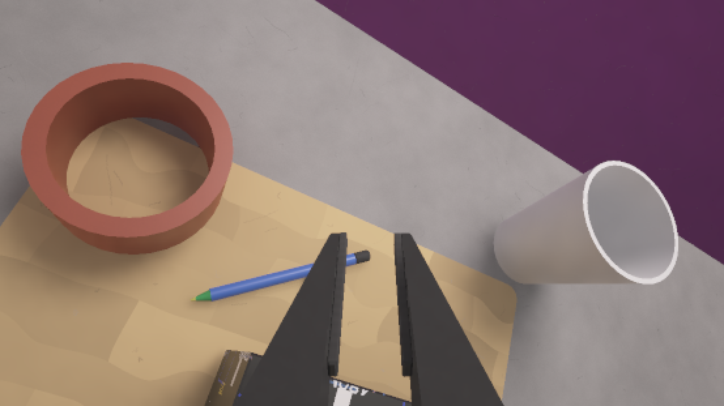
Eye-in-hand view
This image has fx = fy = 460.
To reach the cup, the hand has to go right.
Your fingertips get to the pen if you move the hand 6 centimeters to the left, 12 centimeters down and 11 centimeters forward.
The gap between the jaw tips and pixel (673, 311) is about 40 centimeters.
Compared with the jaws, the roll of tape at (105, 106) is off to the left.
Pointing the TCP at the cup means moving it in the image down.
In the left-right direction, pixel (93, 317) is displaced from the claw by 15 centimeters to the left.
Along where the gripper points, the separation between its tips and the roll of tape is 14 centimeters.
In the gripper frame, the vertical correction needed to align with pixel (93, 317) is 11 centimeters down.
